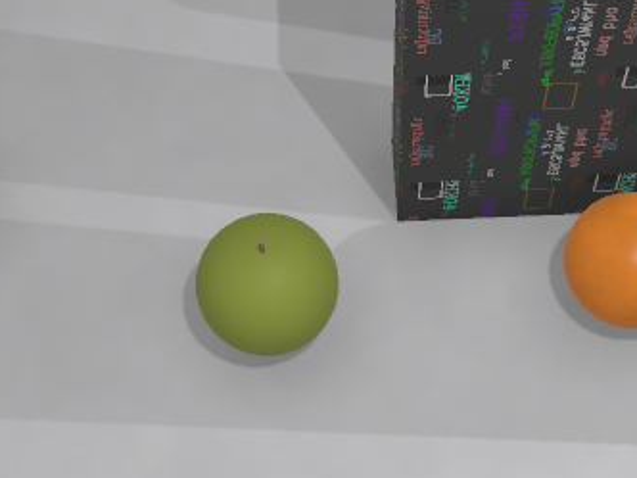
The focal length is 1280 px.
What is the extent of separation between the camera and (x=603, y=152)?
0.707m

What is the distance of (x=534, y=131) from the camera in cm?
68.7

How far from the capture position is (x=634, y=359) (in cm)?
71.7

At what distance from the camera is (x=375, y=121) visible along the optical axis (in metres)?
0.802
